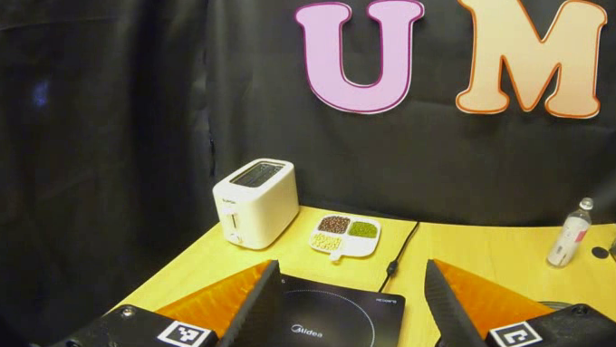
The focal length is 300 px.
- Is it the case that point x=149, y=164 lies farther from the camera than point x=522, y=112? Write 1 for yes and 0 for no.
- 1
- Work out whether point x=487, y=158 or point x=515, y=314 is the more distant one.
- Point x=487, y=158.
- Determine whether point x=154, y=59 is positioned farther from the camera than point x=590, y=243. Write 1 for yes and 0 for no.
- 1
